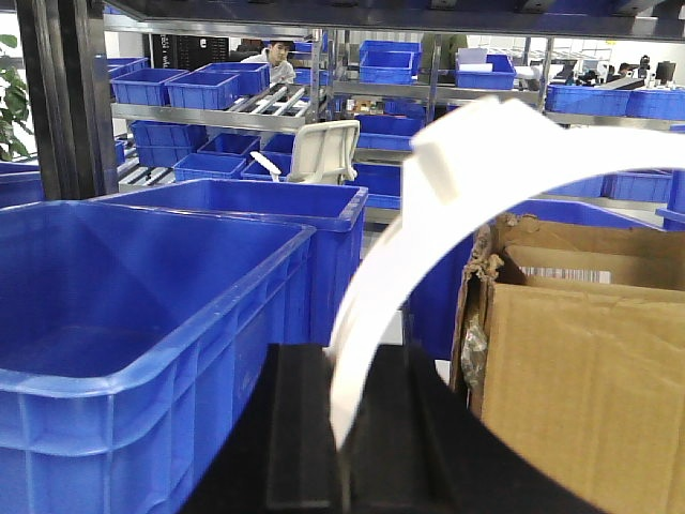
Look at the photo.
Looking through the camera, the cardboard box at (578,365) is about 30.6cm away.
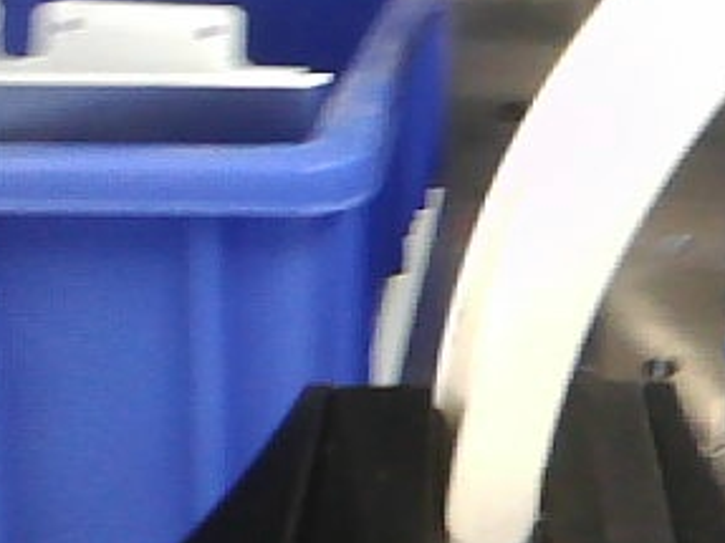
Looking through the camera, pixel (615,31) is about 10.3cm away.
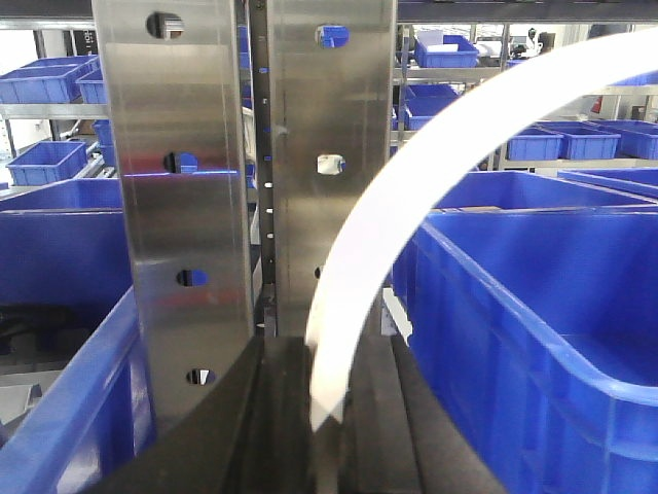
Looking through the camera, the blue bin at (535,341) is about 28.0cm away.
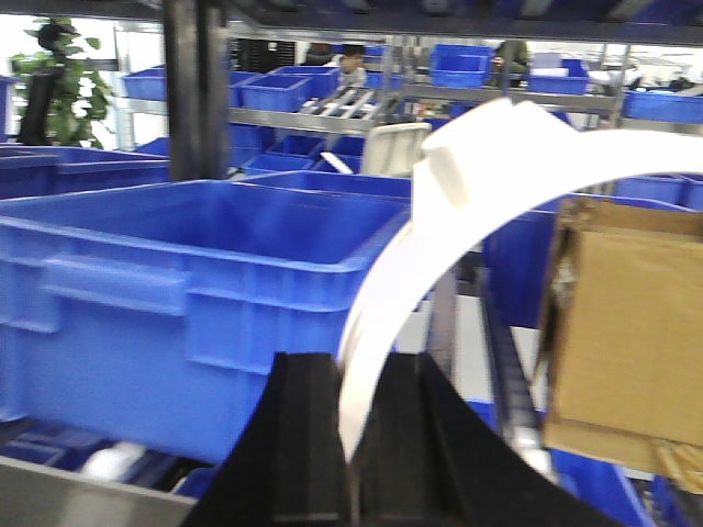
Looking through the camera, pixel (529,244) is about 73.2cm away.
